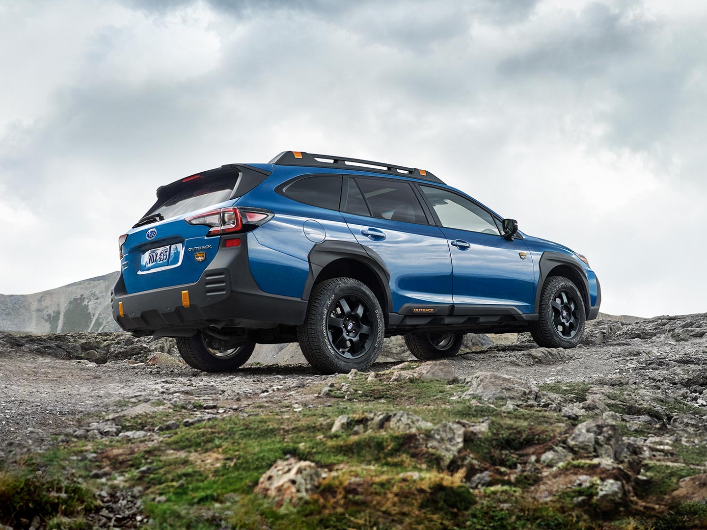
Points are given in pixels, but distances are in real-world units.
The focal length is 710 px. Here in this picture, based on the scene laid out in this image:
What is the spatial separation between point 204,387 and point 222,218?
1.30m

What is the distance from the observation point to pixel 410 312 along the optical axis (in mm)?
6468

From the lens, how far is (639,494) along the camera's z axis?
2.92 m

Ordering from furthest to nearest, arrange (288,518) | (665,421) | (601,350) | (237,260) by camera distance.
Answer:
(601,350)
(237,260)
(665,421)
(288,518)

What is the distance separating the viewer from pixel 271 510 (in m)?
2.61

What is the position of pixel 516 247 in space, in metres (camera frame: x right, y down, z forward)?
(1.78, -0.19, 7.71)

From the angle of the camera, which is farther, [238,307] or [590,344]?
[590,344]

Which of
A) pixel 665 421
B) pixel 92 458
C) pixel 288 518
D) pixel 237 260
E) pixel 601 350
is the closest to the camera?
pixel 288 518

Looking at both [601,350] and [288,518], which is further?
[601,350]

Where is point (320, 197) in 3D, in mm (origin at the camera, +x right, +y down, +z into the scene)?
(-281, -586, 6131)

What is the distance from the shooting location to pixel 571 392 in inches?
192

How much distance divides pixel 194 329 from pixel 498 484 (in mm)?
3692

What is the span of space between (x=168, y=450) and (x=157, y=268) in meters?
2.71

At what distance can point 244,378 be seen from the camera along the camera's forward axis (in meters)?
6.15

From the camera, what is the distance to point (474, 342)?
11.6 m

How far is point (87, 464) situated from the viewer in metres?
3.26

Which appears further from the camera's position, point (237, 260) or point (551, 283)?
point (551, 283)

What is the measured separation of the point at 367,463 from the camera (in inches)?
120

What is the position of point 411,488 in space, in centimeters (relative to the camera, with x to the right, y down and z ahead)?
(22, 86, 274)

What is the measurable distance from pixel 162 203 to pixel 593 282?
534 centimetres

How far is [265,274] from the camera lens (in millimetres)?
5456

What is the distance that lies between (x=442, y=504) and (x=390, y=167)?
4.75m

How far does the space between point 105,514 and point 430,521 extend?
1255mm
